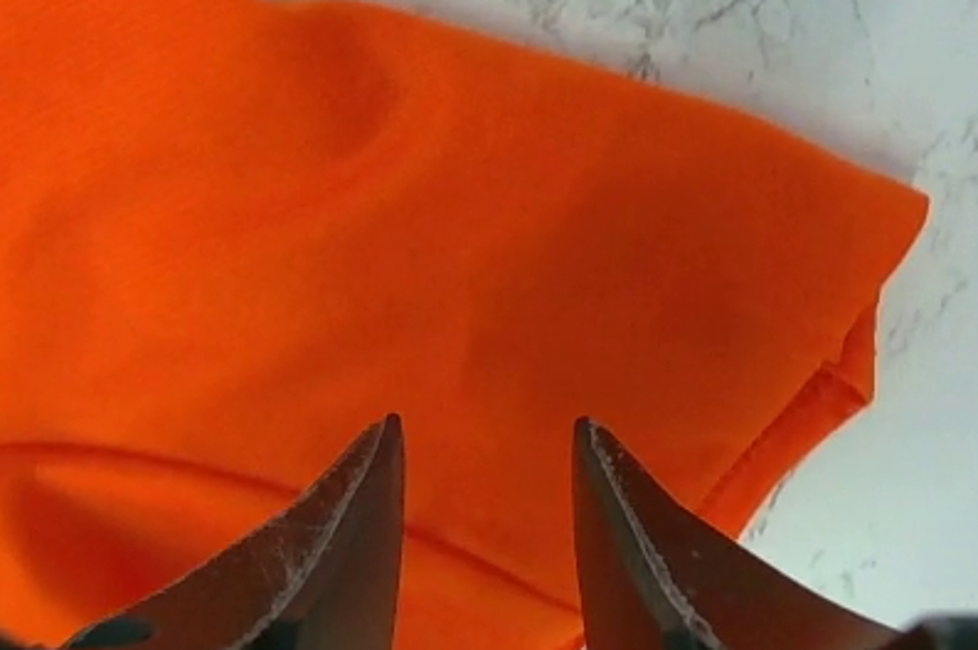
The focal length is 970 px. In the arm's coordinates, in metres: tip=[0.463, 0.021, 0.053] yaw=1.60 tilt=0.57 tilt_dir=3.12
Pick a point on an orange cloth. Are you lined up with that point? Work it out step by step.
Orange cloth: at (94, 227)
Spot straight below the gripper: (481, 382)
Offset right in the image ≈ -0.065 m
Offset up in the image ≈ 0.030 m
Image right, in the arm's axes = (cos(yaw), sin(yaw)) = (cos(1.60), sin(1.60)) = (-0.029, 1.000)
Image up, in the arm's axes = (-sin(yaw), cos(yaw)) = (-1.000, -0.029)
Move = offset right × image right + offset up × image up = -0.065 × (-0.029, 1.000) + 0.030 × (-1.000, -0.029) = (-0.028, -0.066) m
Target = tip + move = (0.463, 0.021) + (-0.028, -0.066) = (0.435, -0.045) m
Distance to move = √((-0.028)² + (-0.066)²) = 0.072 m
Lined up (within 0.02 m)? 0.072 ≥ 0.02, so no
